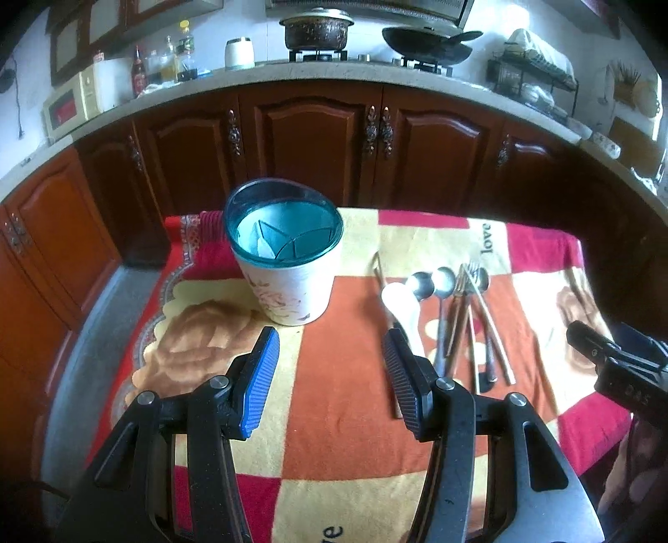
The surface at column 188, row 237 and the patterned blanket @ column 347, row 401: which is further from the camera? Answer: The surface at column 188, row 237.
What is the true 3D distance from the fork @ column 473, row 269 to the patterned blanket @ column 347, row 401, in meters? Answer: 0.286 meters.
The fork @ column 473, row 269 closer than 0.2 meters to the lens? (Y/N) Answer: N.
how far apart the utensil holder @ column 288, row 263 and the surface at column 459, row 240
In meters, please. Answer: 0.299 meters.
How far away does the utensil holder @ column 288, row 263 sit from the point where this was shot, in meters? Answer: 0.223 meters.
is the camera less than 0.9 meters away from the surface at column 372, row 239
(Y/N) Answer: Y.
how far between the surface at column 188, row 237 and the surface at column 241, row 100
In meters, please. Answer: 0.451 meters.
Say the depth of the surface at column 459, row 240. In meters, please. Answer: 0.382 meters.
